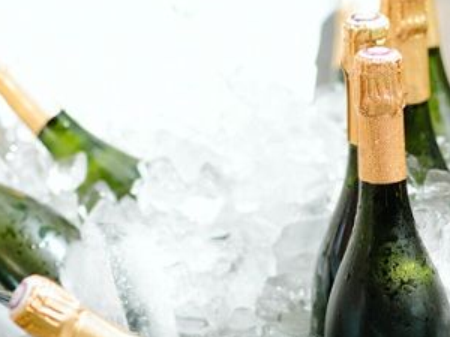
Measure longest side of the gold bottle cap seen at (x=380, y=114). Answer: 0.3 feet
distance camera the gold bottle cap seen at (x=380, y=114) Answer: 5.4 feet
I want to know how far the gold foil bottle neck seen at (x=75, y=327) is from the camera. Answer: 5.0 feet
